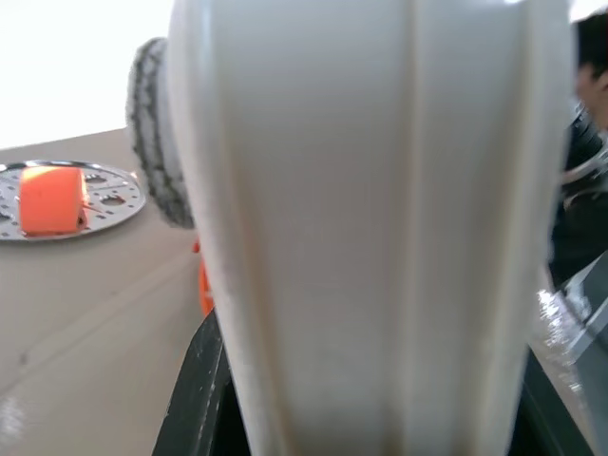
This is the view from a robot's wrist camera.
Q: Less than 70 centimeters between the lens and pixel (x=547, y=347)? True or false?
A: True.
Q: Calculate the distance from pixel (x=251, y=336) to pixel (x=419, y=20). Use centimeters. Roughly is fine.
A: About 5 centimeters.
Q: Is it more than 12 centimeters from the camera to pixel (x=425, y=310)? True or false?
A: False.
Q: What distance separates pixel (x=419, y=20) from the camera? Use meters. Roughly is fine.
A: About 0.05 meters.
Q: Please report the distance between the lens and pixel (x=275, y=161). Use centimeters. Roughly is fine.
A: About 6 centimeters.
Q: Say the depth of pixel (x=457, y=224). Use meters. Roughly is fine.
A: About 0.06 meters.
